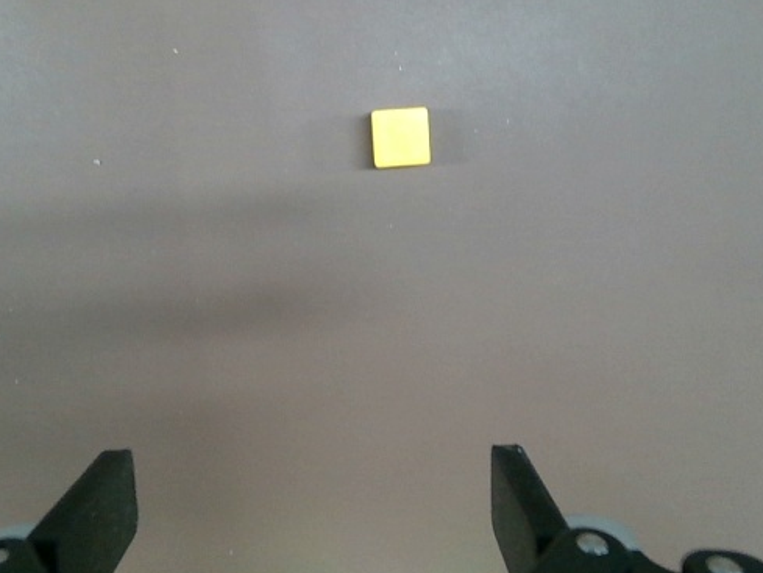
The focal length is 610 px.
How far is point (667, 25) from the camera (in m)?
0.559
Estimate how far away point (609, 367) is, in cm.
62.8
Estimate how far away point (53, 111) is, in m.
0.586
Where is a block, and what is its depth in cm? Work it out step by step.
Pixel: (400, 128)
Opposite edges: (399, 107), (403, 166)
Span in the image = sqrt((403 - 399)^2 + (166 - 107)^2) = 59 px
Physical span: about 5.3 cm
Depth = focal length * physical span / span in the image = 610 * 5.3 / 59 = 54.8 cm
